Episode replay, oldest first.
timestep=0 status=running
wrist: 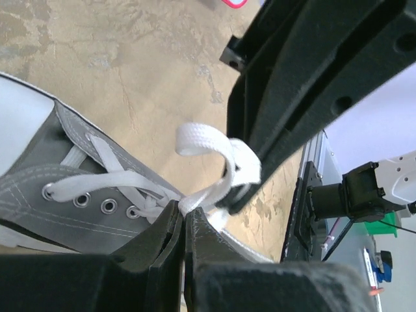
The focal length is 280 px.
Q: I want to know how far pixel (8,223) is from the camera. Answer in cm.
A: 13.5 cm
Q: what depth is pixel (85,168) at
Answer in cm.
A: 16.2 cm
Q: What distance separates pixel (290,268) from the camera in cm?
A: 3.3 cm
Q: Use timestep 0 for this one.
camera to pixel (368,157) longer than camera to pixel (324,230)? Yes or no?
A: yes
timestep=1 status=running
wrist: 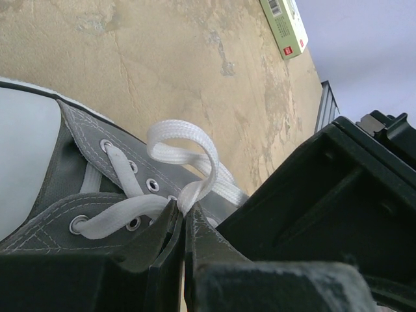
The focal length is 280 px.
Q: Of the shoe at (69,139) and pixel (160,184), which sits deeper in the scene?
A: pixel (160,184)
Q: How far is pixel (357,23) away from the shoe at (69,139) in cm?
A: 63.7 cm
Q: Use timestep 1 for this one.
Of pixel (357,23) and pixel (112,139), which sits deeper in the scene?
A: pixel (357,23)
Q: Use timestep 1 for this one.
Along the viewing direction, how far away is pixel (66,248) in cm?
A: 11.7 cm
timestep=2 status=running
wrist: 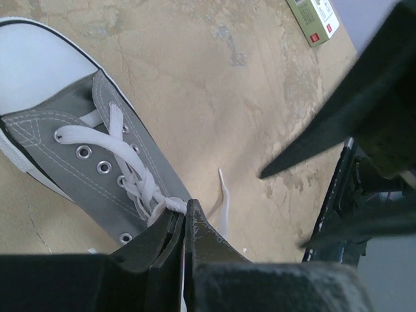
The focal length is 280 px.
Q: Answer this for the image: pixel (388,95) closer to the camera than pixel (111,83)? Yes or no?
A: yes
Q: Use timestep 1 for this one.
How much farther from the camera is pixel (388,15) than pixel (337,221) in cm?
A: 43.7 cm
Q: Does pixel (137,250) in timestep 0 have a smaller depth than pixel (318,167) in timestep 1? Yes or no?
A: yes
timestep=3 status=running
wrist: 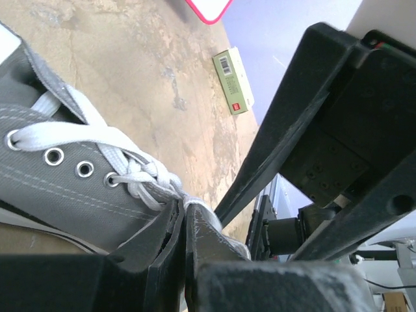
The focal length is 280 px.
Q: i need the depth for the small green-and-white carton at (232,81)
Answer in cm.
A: 50.1 cm
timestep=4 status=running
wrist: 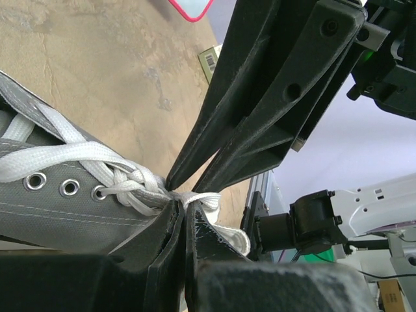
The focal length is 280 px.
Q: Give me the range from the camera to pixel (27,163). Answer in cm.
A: 11.1 cm
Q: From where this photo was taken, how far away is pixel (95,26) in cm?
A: 25.7 cm
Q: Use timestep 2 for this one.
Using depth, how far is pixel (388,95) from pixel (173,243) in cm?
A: 15.5 cm
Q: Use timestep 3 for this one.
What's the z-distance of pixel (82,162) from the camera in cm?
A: 12.7 cm
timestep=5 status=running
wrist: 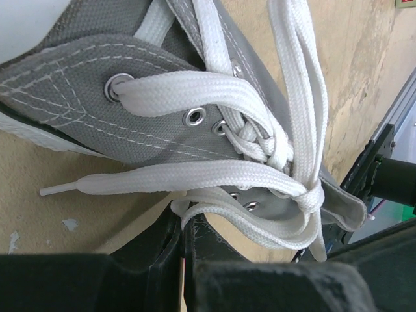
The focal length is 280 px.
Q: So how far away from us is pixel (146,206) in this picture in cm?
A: 15.0 cm
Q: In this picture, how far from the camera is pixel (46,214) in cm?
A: 11.3 cm
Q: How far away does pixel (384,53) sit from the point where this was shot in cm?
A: 39.0 cm
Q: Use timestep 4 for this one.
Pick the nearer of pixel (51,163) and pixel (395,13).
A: pixel (51,163)
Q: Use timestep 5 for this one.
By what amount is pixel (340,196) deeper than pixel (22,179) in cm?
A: 7.3 cm
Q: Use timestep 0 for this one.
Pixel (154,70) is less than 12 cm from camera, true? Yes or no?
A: no
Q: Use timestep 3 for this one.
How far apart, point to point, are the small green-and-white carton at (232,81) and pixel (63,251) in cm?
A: 40.8 cm
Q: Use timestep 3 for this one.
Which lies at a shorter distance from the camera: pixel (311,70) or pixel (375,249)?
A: pixel (311,70)
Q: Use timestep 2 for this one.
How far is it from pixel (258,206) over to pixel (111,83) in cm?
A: 21.6 cm
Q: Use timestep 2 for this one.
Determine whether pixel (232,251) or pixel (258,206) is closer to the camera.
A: pixel (232,251)
